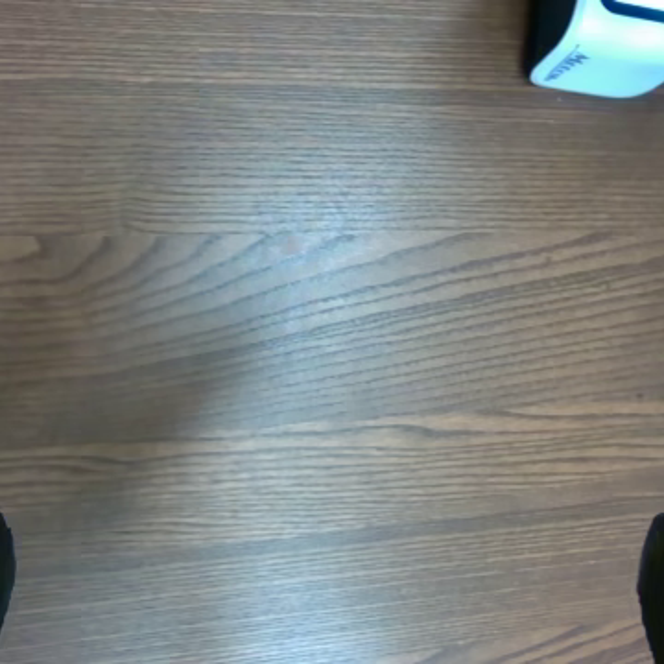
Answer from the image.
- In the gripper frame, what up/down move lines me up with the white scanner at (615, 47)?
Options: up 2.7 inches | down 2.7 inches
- up 2.7 inches
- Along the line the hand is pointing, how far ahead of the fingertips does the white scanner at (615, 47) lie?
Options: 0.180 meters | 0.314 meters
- 0.314 meters
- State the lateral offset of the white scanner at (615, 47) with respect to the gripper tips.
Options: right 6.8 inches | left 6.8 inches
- right 6.8 inches
